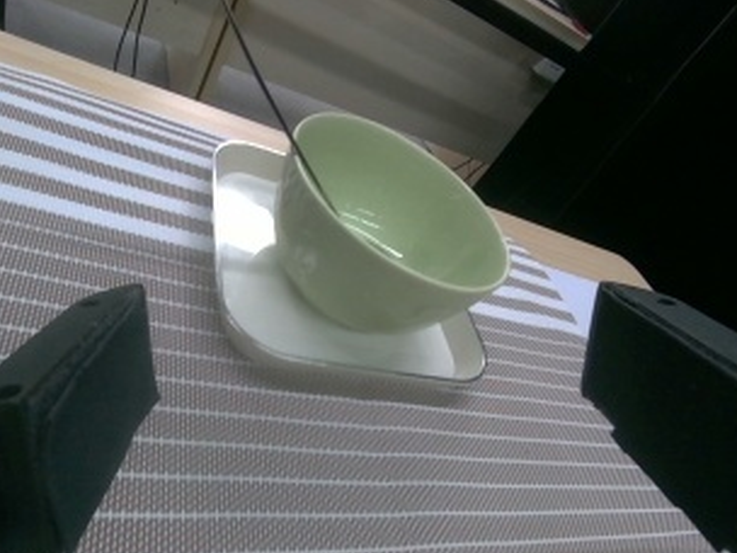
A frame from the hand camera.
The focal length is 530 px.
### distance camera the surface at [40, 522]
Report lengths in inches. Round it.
2 in

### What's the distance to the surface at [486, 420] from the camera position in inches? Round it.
11 in

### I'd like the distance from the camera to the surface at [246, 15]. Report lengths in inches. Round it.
52 in

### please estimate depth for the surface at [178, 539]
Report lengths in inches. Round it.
6 in

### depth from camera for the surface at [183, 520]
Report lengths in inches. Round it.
6 in

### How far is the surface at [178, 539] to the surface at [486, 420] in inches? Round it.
7 in

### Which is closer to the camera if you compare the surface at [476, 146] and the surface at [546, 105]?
the surface at [546, 105]

